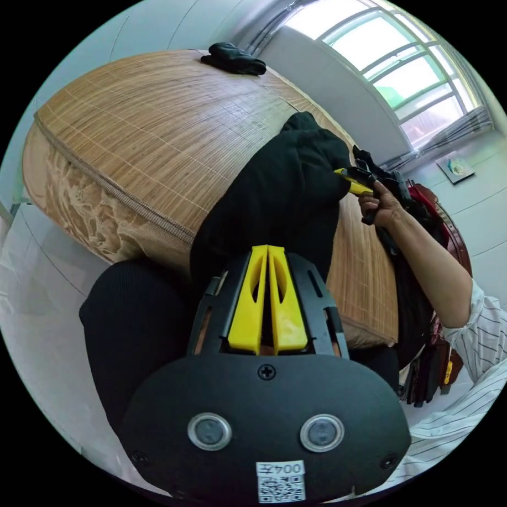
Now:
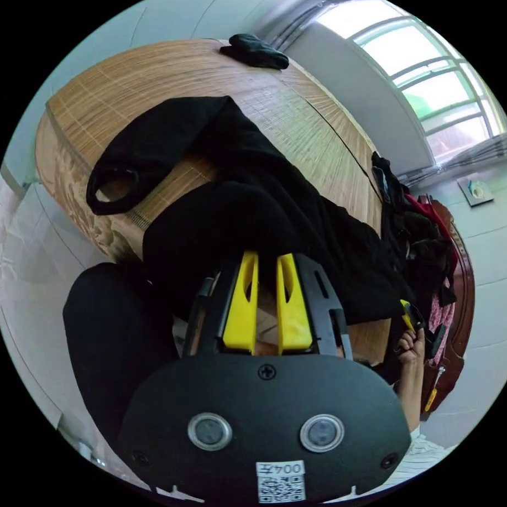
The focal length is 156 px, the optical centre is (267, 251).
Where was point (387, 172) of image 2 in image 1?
[370, 162]
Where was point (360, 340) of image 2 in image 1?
[376, 322]
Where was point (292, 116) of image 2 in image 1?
[279, 118]
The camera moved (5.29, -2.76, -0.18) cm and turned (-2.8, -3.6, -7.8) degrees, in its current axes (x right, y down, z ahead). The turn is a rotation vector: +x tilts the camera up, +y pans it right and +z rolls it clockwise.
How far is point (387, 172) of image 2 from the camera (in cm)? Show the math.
Same point in image 1: (370, 162)
Lens distortion: too large to triangulate
Depth by eye ~ 80.7 cm
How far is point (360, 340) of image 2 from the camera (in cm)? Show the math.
Same point in image 1: (376, 322)
Lens distortion: too large to triangulate
Depth by eye ~ 41.2 cm
